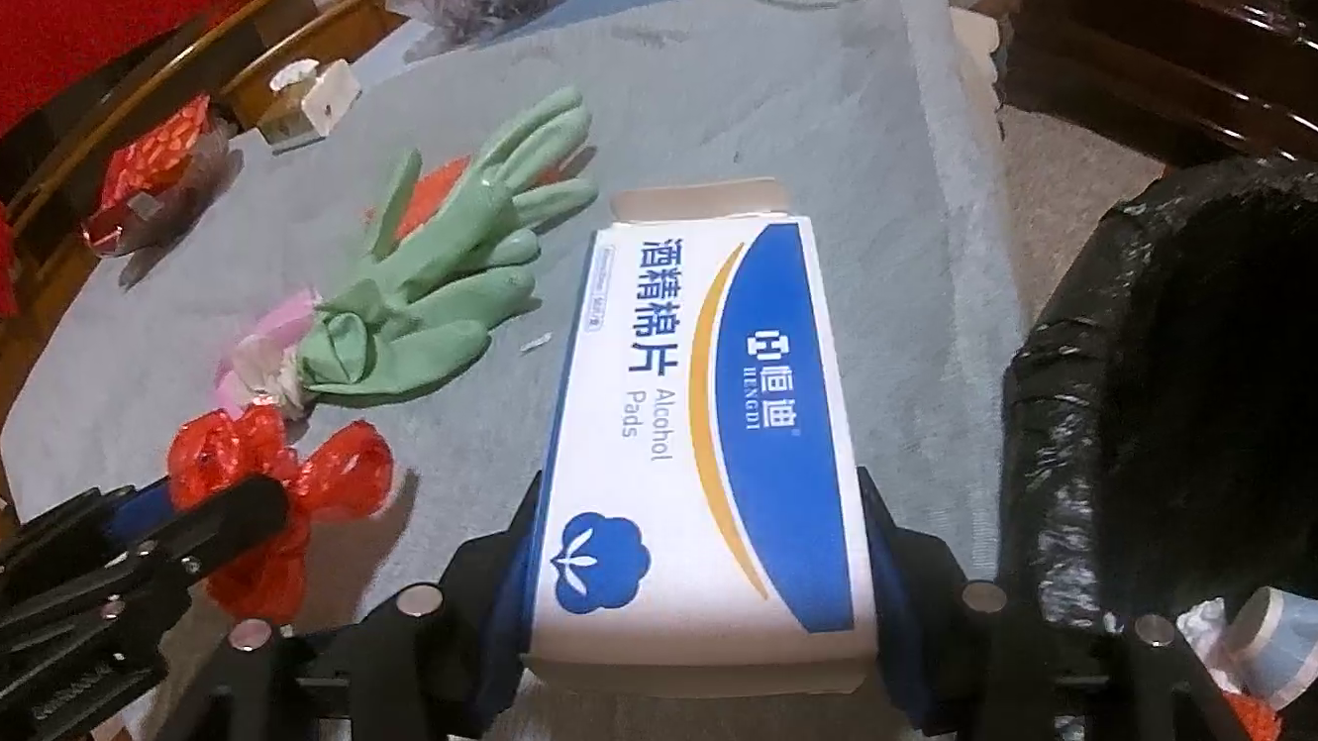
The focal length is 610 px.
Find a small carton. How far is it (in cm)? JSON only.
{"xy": [702, 559], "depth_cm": 8.9}
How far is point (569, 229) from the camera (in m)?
0.29
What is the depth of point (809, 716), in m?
0.13
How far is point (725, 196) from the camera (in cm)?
15.8
